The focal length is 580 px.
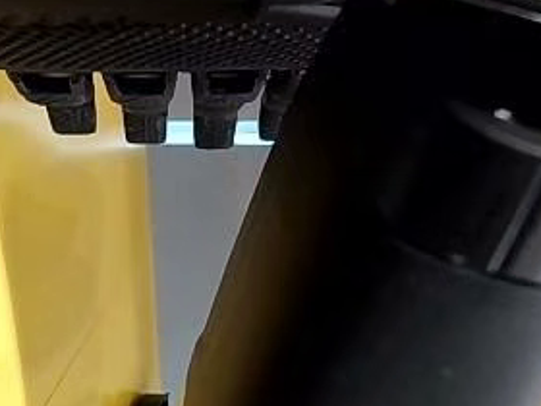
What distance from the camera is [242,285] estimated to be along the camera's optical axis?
0.086 metres

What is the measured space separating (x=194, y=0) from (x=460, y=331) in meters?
0.051

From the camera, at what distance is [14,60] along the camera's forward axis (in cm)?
10.0

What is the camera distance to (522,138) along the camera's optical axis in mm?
65

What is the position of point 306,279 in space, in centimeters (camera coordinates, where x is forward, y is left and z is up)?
(8.0, -0.4, -1.0)

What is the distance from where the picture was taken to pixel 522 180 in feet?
0.218

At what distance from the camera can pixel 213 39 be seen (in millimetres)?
85

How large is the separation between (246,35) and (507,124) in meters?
0.037

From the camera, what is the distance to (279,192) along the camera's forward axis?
0.081 metres

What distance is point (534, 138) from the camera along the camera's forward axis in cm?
6.5

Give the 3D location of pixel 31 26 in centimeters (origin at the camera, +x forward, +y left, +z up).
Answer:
(7.8, 3.4, 2.5)

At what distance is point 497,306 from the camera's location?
0.073 metres

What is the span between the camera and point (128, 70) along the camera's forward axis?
0.348ft

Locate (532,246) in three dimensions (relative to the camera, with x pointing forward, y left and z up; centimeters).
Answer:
(6.9, -2.8, -0.5)
